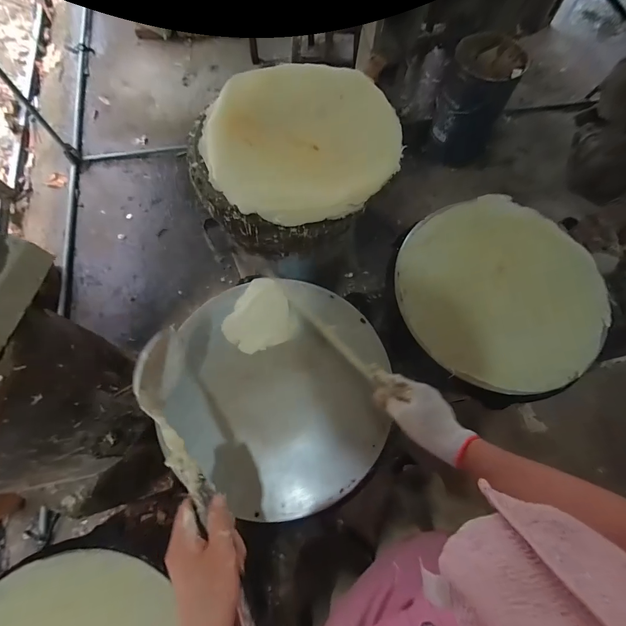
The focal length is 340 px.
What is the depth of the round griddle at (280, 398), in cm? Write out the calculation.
Edges: (284, 279), (284, 521)
True size: about 40.5 cm
Size in pixels = 521 - 279 = 242 px
Distance from the camera = focal length * true size / size in pixels = 340 * 40.5 / 242 = 56.9 cm
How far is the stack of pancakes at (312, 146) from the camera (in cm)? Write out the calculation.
Edges: (197, 146), (402, 144)
True size: about 39.2 cm
Size in pixels = sqrt((402 - 197)^2 + (146 - 144)^2) = 205 px
Distance from the camera = focal length * true size / size in pixels = 340 * 39.2 / 205 = 65.0 cm
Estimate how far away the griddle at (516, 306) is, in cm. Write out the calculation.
Edges: (394, 294), (608, 294)
True size: about 39.4 cm
Size in pixels = 608 - 394 = 214 px
Distance from the camera = focal length * true size / size in pixels = 340 * 39.4 / 214 = 62.6 cm
